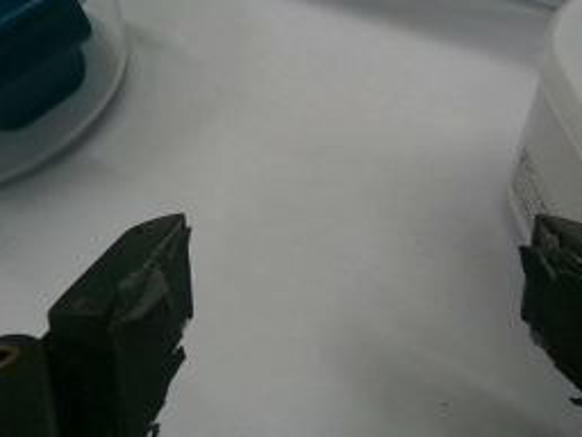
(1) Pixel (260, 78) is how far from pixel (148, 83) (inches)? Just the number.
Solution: 2.0
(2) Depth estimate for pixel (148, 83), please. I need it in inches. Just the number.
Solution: 8.7
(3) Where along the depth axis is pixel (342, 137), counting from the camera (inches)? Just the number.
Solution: 7.4
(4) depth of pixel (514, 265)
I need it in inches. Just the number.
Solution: 5.9
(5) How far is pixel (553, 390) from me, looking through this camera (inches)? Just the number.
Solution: 5.1
